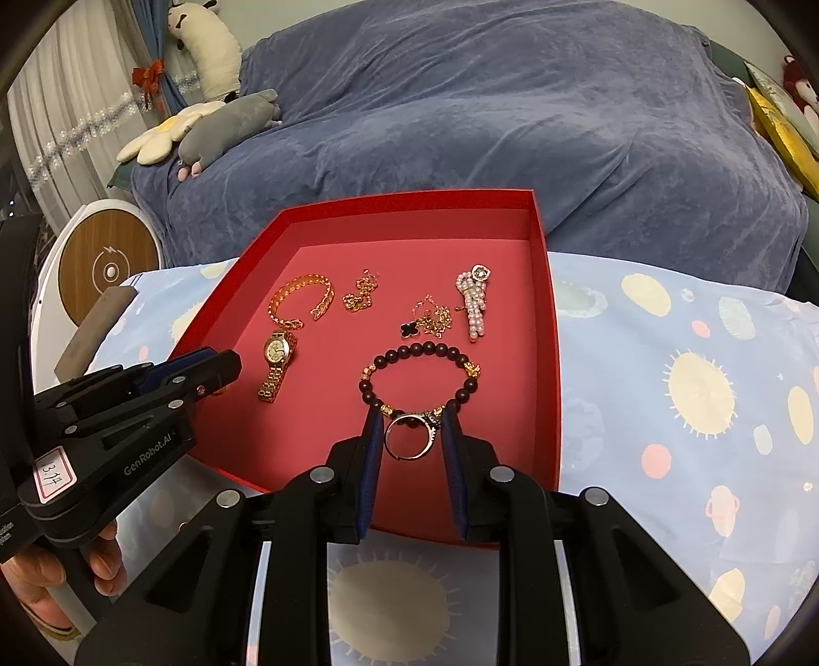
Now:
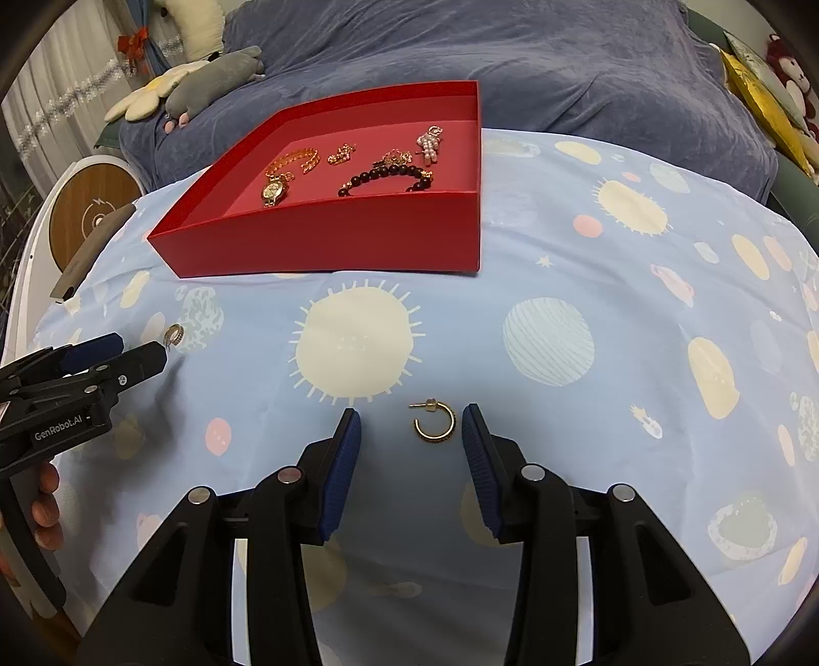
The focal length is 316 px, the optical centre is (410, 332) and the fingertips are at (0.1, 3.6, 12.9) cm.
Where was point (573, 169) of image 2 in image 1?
[643, 336]
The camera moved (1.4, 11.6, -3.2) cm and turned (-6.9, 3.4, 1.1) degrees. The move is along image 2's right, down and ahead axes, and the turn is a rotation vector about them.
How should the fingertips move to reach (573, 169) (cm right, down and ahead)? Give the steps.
Match in image 1: (643, 336)
Lens distortion: too large to triangulate
Depth ≈ 21.7 cm
Right of the camera ≈ 13.9 cm
Down from the camera ≈ -13.9 cm
From the fingertips = (right, down, depth) - fingertips = (13.9, -13.9, 21.7) - (0.1, 3.6, 12.9) = (13.8, -17.5, 8.8) cm
Between the fingers? no
